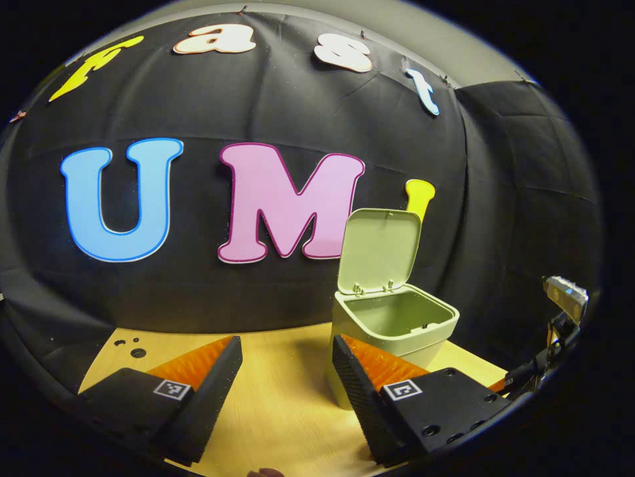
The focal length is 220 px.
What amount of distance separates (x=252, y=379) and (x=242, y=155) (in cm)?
58.5

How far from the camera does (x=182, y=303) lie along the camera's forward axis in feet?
1.43

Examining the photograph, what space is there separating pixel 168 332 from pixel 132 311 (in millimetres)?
166

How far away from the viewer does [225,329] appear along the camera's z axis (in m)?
0.52

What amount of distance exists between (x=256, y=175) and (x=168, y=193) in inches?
7.40

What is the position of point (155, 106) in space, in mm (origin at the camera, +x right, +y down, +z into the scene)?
(-321, -324, 259)

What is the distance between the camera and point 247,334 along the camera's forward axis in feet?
1.93

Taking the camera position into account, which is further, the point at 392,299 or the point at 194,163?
the point at 392,299

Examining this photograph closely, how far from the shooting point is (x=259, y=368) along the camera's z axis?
0.44 meters

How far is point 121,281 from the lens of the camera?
1.105 feet

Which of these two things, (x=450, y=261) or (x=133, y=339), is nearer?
(x=133, y=339)

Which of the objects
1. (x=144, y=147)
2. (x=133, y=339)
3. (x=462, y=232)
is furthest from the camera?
(x=462, y=232)

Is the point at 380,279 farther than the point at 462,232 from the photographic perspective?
No

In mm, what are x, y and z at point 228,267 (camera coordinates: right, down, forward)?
(-200, 74, 444)

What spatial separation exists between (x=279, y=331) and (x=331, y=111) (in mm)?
749

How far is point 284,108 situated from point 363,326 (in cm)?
50.7

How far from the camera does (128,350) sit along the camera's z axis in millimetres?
346

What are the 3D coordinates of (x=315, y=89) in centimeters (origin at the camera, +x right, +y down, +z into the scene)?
(1.5, -42.1, 40.7)

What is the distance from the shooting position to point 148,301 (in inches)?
15.50

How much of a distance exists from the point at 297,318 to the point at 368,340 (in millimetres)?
385

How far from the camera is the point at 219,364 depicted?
3.44 inches

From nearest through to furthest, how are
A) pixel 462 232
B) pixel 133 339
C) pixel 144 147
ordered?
pixel 144 147 < pixel 133 339 < pixel 462 232

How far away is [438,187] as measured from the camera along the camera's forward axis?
0.73 metres
